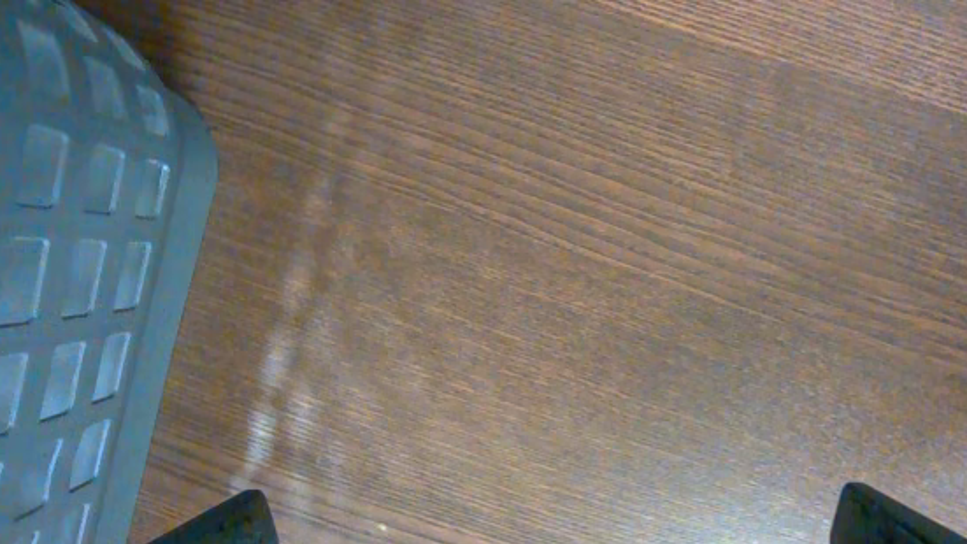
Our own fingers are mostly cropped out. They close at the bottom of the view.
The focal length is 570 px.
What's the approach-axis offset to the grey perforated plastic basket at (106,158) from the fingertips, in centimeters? Around 11.7 centimeters.
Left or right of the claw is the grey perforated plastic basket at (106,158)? Left.
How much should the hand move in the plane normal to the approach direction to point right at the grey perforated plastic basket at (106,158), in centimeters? 14.7 centimeters to the left, 3.7 centimeters up.
